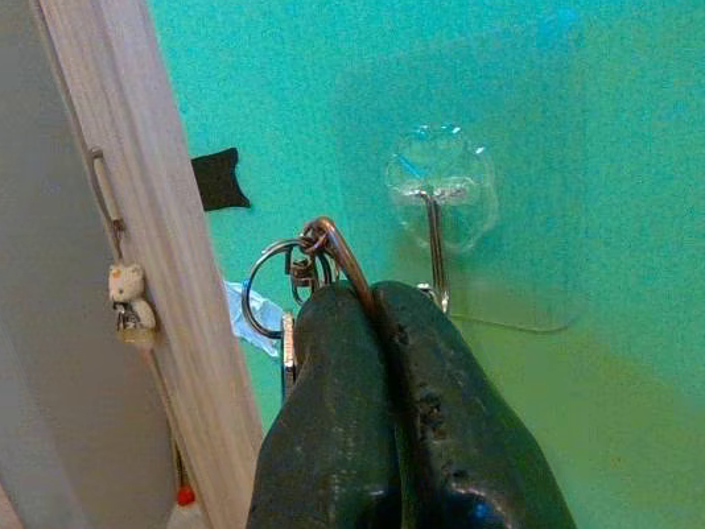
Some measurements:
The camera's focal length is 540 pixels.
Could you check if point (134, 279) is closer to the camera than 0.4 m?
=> no
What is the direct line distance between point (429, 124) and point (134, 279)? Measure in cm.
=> 48.9 cm
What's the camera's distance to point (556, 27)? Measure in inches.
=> 3.8 in
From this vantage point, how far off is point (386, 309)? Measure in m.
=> 0.094 m
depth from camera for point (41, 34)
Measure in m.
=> 0.527 m
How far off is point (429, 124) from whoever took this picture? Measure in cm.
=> 11.9 cm
